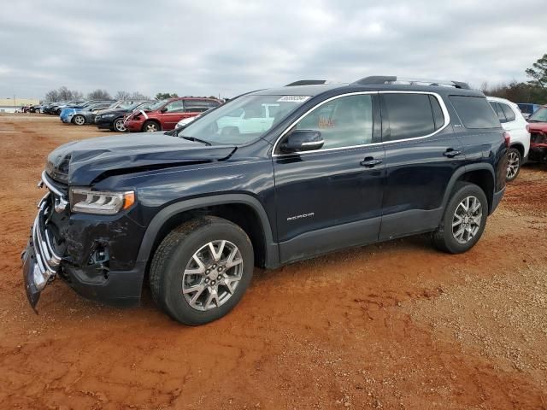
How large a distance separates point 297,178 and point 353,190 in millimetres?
639

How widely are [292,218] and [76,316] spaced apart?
1.94m

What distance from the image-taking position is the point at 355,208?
13.1 feet

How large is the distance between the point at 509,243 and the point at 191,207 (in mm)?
4364

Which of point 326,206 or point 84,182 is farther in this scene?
point 326,206

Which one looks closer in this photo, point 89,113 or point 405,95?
point 405,95

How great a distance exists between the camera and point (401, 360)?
3018 mm

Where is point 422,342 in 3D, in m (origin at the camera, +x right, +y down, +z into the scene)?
(1.12, 1.03, 3.25)

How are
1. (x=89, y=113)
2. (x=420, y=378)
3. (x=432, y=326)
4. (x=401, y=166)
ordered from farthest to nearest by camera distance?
(x=89, y=113) → (x=401, y=166) → (x=432, y=326) → (x=420, y=378)

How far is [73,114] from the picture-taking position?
27328 mm

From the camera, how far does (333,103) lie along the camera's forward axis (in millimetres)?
3918

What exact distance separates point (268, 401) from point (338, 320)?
1.10 m

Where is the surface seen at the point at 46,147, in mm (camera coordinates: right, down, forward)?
(-7419, -1886, 14117)

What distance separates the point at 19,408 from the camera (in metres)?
2.50

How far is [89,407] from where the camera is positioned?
2.52m

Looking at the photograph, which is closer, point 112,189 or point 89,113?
point 112,189

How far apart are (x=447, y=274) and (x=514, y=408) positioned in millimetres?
2009

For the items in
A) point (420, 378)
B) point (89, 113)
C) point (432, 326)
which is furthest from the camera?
point (89, 113)

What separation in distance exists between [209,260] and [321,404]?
131 cm

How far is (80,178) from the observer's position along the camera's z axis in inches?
117

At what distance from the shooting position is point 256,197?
342 centimetres

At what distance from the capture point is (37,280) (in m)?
3.18

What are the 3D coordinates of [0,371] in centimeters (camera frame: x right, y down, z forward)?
(-178, 109, 281)
